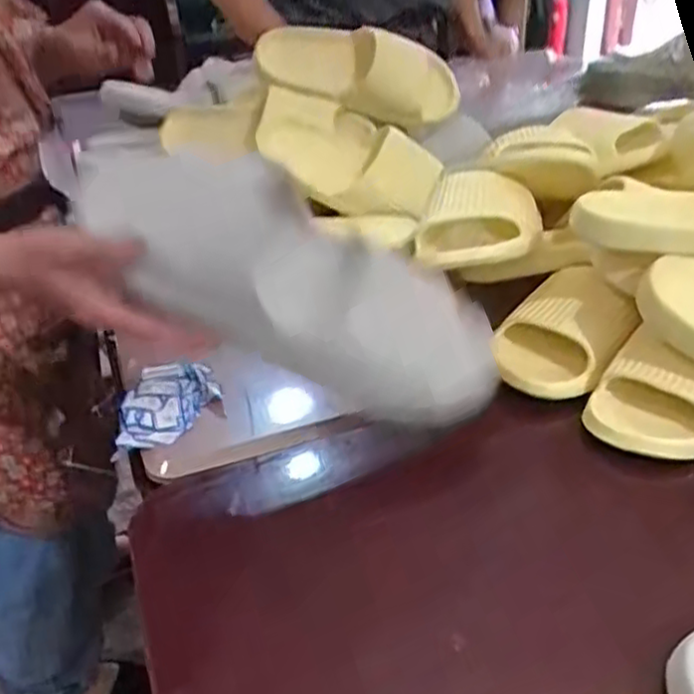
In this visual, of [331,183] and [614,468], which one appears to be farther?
[331,183]

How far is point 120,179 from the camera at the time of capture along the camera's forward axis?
922 mm

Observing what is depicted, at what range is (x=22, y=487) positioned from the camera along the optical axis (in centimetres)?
81.6

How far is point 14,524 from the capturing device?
0.856 metres

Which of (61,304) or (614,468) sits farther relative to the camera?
(614,468)

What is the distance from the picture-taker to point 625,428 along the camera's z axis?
527 mm

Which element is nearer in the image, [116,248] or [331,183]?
[116,248]

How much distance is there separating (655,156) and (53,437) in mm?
710

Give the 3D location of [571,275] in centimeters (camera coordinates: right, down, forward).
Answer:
(19.5, -6.2, 62.9)

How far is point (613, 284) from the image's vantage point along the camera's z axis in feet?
1.886

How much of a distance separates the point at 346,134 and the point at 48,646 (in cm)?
82.2

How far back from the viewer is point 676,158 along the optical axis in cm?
70.7

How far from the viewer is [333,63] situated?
904 mm

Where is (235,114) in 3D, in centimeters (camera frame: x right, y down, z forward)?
(-15.1, -31.3, 97.3)

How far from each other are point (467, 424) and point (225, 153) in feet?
2.132

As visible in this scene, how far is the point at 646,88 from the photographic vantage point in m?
1.245

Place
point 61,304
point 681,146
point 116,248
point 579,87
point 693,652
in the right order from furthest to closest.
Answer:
point 579,87, point 681,146, point 61,304, point 116,248, point 693,652

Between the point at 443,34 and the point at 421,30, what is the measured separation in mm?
75

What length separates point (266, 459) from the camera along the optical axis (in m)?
0.542

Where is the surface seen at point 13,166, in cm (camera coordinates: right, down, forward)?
(-34.0, -18.4, 73.6)

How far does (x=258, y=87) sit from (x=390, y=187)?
29.3 cm

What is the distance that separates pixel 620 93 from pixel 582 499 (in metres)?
0.943

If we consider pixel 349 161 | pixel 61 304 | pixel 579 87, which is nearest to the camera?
pixel 61 304
